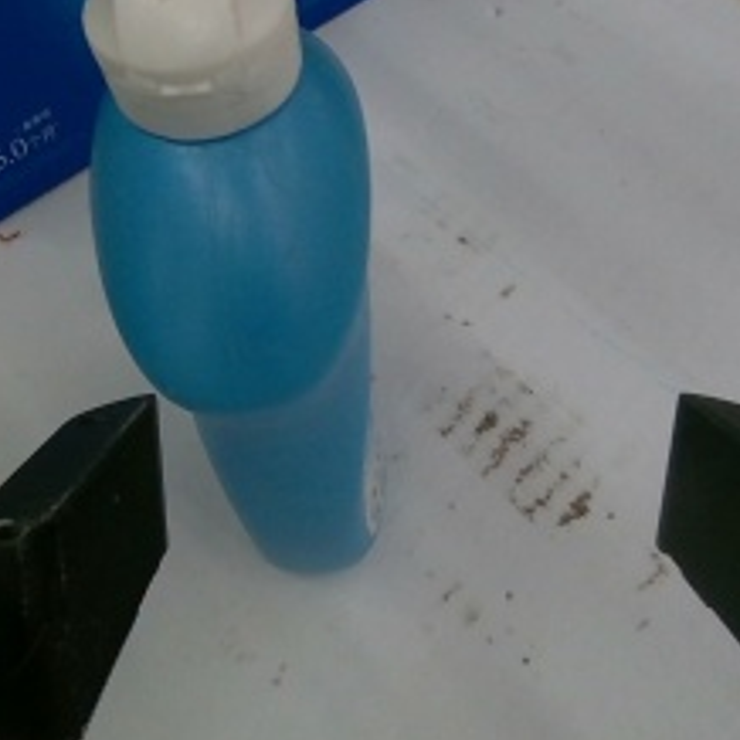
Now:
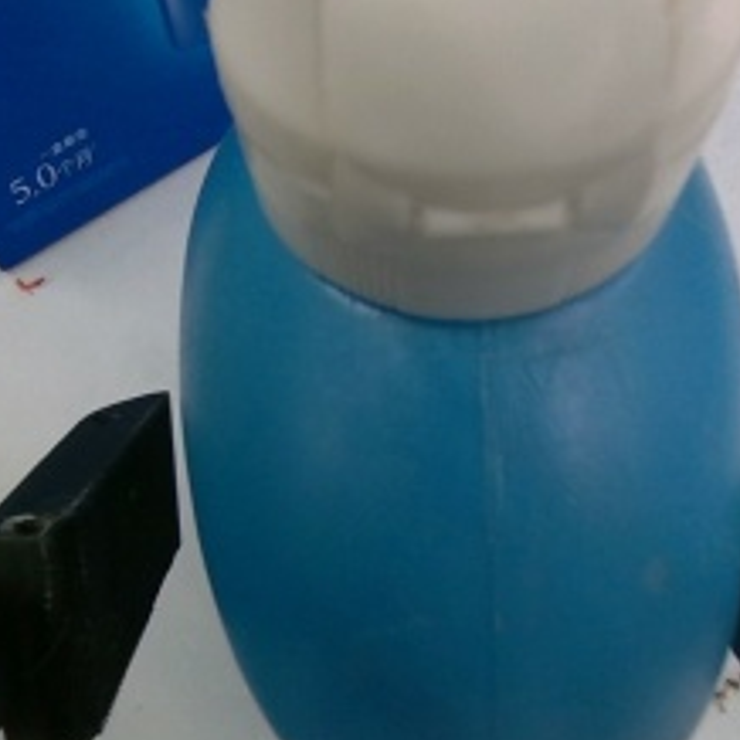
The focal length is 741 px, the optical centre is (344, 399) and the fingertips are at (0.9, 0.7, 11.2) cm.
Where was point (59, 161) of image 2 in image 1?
[28, 136]
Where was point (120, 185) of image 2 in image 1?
[76, 155]
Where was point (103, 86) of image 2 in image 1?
[60, 73]
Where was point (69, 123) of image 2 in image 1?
[37, 104]
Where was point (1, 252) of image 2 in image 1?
out of view
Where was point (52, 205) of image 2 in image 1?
[24, 172]
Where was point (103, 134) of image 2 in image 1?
[61, 112]
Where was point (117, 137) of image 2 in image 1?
[72, 115]
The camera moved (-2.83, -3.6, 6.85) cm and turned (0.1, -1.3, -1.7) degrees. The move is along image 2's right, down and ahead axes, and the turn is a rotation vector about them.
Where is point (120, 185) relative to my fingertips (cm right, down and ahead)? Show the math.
Match in image 1: (76, 155)
Lens distortion: small
Corrected for the turn = (76, 155) rotated by (-0.1, 1.3, 1.7) degrees = (102, 151)
Disparity in y = 151 - 185 = -34 px
Pixels from centre = 151 - 399 = -248 px
Depth = (focal length × move down - pixels from centre × move ahead) / disparity = (741 × (-3.6) - (-248) × 6.85) / (-34) = (-2667.6 - (-1698.8)) / (-34) = -968.8 / (-34) = 28.5 cm
Right of the camera = (x - centre x) × depth / focal length = (120 - 344) × 28.5 / 741 = -8.6 cm
Down from the camera = (y - centre y) × depth / focal length = (185 - 399) × 28.5 / 741 = -8.2 cm
From the fingertips = (right, down, depth) - fingertips = (-8.6, -8.2, 28.5) - (0.9, 0.7, 11.2) = (-9.5, -8.9, 17.3) cm
If I closed now, would that point be between the fingertips? no
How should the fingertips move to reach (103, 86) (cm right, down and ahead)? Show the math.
Match in image 1: (60, 73)
Lens distortion: small, but there's too little parallax to triangulate reliably
Depth ≈ 24.4 cm
Right of the camera = (x - centre x) × depth / focal length = (103 - 344) × 24.4 / 741 = -7.9 cm
Down from the camera = (y - centre y) × depth / focal length = (86 - 399) × 24.4 / 741 = -10.3 cm
From the fingertips = (right, down, depth) - fingertips = (-7.9, -10.3, 24.4) - (0.9, 0.7, 11.2) = (-8.8, -11.0, 13.2) cm
If I closed now, would that point be between the fingertips? no
